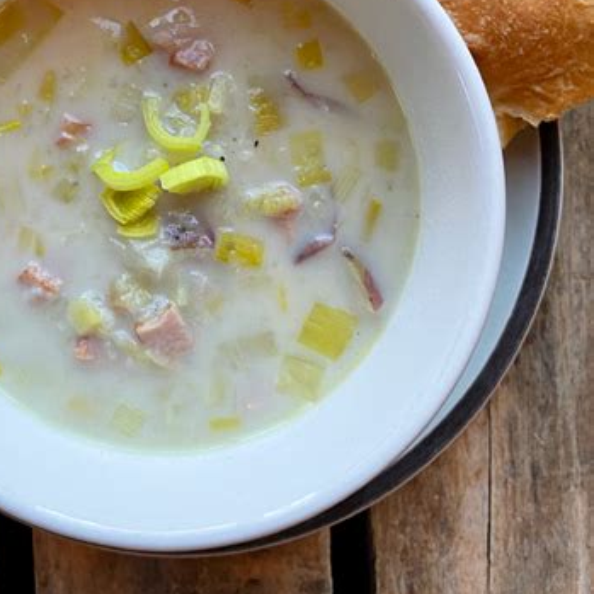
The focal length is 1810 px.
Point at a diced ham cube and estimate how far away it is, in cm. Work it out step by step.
Pixel: (165, 334)
Opposite edges: (138, 324), (193, 344)
Size in pixels = √((193 − 138)² + (344 − 324)²) = 59 px
True size ≈ 1.4 cm
Distance = focal length × true size ÷ size in pixels = 1810 × 1.4 ÷ 59 = 42.9 cm
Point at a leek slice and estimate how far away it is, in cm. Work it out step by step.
Pixel: (128, 176)
Opposite edges: (94, 172), (167, 171)
Size in pixels = √((167 − 94)² + (172 − 171)²) = 73 px
True size ≈ 1.7 cm
Distance = focal length × true size ÷ size in pixels = 1810 × 1.7 ÷ 73 = 42.2 cm
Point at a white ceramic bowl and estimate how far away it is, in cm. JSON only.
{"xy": [70, 460], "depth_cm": 42.6}
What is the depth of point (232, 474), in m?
0.425
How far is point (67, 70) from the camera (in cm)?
43.3
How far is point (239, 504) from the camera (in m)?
0.416
